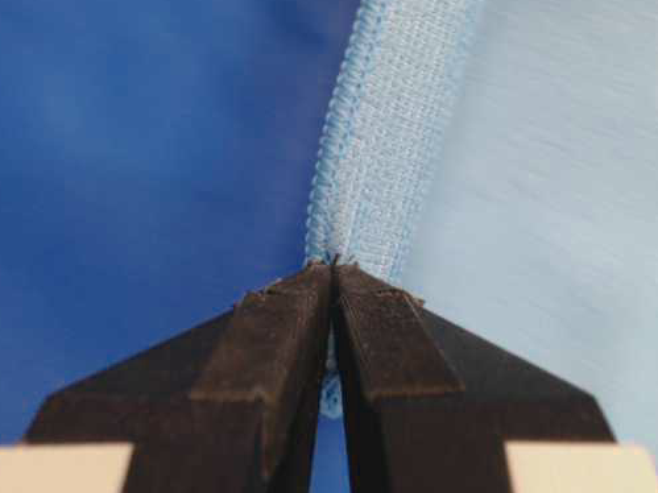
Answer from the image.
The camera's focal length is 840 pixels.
How distant is the spot at pixel x=92, y=244 from the spot at pixel x=252, y=7?
Options: 11 mm | 66 mm | 36 mm | 20 mm
66 mm
Please tell me the depth of the spot at pixel x=252, y=7 as seen from the camera.
Options: 50 mm | 194 mm | 79 mm | 124 mm
194 mm
Less than 400 mm between the lens and the spot at pixel x=92, y=244?
Options: No | Yes
Yes
In this photo, does the spot at pixel x=152, y=16 lie less than 92 mm from the point the shot was taken from?
Options: No | Yes
No
What's the 3D distance the spot at pixel x=481, y=211 to the spot at pixel x=245, y=136?
Options: 55 mm | 103 mm
55 mm
Depth estimate for the spot at pixel x=485, y=282, please.
Options: 530 mm | 306 mm | 177 mm
177 mm
